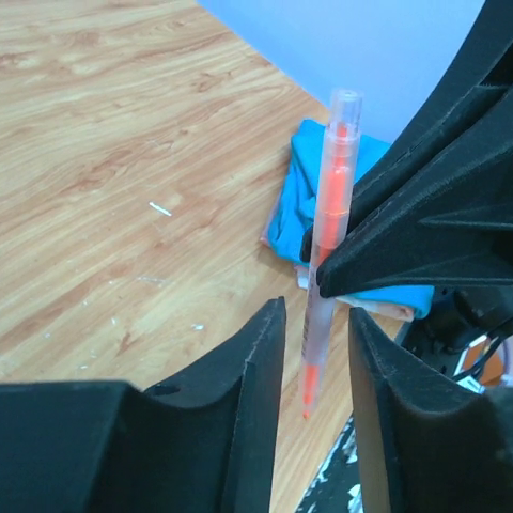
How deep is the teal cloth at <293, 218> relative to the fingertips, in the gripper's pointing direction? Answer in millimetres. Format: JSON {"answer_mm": 267}
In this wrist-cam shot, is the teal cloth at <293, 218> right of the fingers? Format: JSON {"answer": false}
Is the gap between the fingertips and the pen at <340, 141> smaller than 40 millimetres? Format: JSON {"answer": false}
